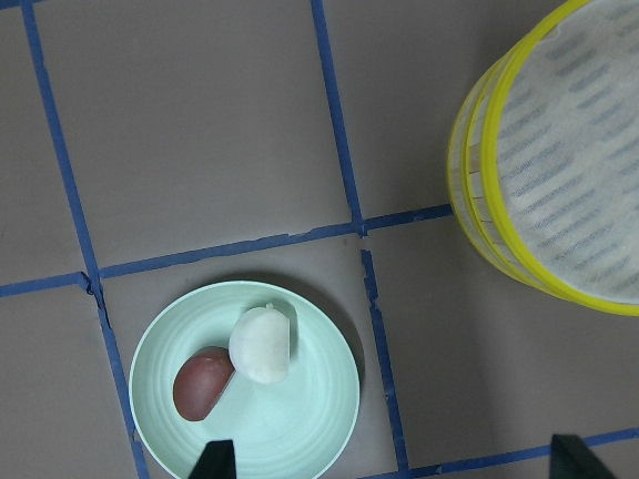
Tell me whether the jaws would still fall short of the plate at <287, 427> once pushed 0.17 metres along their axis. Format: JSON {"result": true}
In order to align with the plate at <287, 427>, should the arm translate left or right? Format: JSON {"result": "left"}
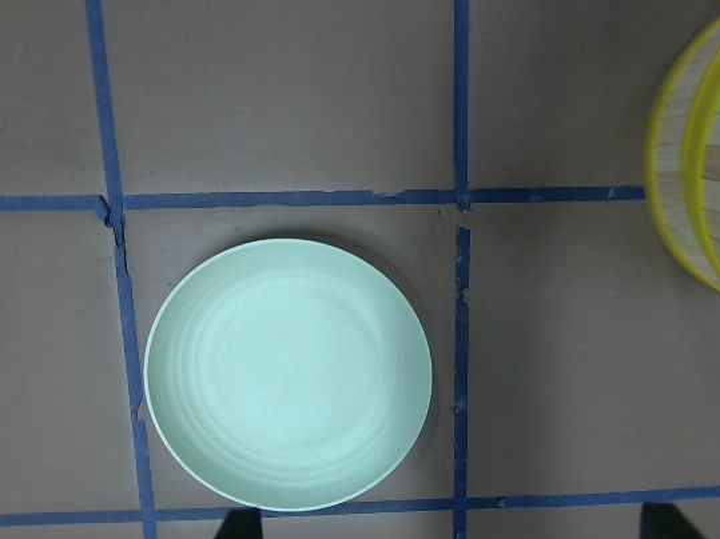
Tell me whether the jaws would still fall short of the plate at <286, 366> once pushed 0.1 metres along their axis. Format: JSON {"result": true}
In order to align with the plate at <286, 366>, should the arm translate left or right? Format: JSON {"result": "left"}
